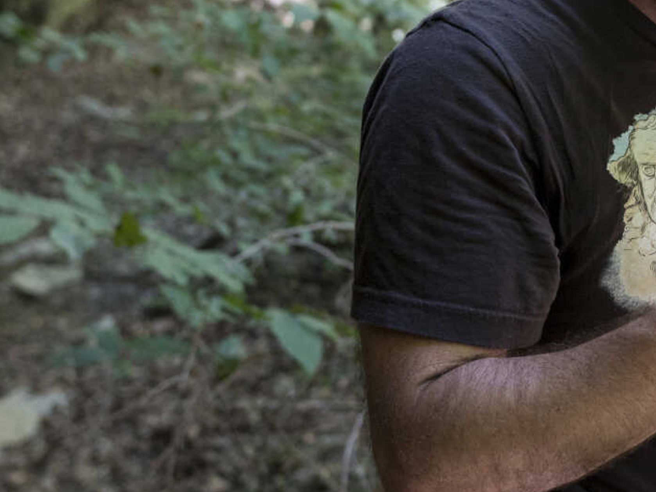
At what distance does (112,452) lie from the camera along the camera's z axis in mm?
3957

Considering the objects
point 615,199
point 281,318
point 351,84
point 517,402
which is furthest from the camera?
point 351,84

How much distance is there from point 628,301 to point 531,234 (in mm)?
236

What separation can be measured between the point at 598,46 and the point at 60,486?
125 inches

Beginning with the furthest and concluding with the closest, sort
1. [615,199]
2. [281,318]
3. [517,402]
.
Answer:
1. [281,318]
2. [615,199]
3. [517,402]

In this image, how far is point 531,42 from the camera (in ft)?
3.89

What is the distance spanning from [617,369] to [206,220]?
1879mm

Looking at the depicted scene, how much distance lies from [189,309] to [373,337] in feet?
4.05

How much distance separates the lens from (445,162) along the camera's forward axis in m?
1.07

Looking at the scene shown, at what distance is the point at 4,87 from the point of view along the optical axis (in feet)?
24.8

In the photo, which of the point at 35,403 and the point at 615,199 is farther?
the point at 35,403

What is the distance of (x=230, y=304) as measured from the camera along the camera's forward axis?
2.20 meters

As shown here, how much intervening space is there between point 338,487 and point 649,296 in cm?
236

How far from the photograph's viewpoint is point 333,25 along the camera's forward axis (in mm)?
3398

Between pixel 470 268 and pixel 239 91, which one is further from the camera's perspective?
pixel 239 91

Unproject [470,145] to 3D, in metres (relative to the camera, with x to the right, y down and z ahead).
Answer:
(0.17, -0.12, 1.08)

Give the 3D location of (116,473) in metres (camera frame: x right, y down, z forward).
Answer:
(-0.81, 0.88, 3.84)

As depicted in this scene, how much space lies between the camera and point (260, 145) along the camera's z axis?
3659 millimetres

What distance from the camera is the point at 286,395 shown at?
3.86 meters

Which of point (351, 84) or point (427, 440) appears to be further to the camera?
point (351, 84)

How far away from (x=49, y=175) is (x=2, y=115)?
112cm

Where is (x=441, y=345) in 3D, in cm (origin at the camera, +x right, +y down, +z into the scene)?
(13, 11, 105)

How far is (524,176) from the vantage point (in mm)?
1096
